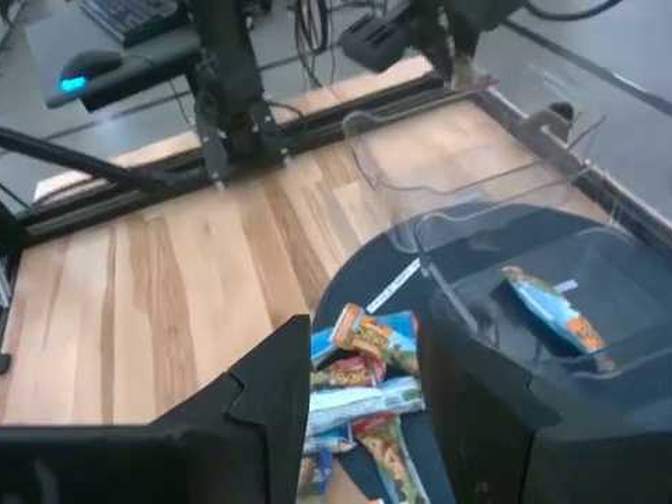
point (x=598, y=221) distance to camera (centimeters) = 51.7
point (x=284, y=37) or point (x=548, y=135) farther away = point (x=284, y=37)
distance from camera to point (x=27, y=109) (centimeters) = 308.3
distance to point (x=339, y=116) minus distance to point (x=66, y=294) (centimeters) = 15.7
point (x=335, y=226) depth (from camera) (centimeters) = 58.6
